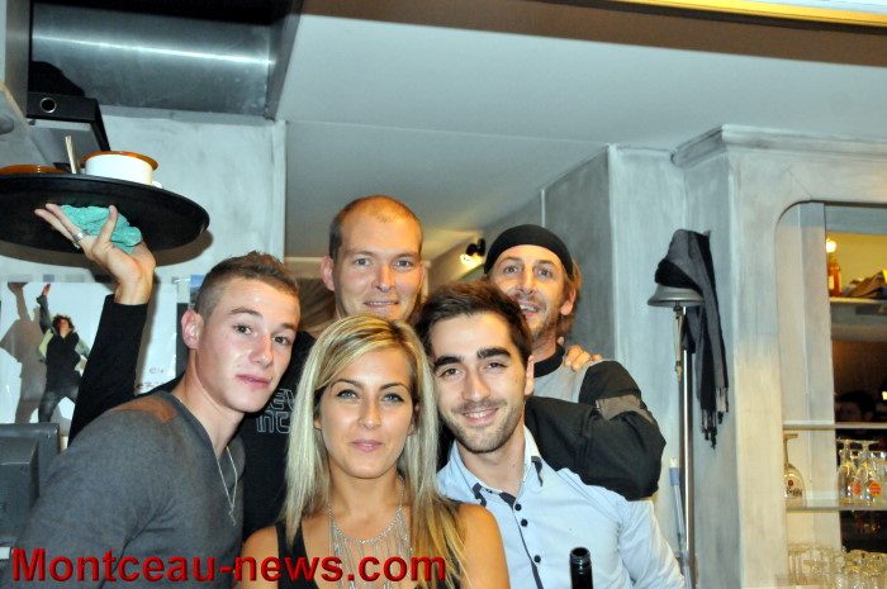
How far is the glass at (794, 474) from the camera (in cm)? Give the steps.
Endpoints: (791, 432), (796, 502)
Real size ≈ 17.5 cm
Apparent size = sqrt((796 - 791)^2 + (502 - 432)^2) = 70 px
Focal length ≈ 960 px
Depth = focal length * real size / apparent size = 960 * 17.5 / 70 = 240.0 cm
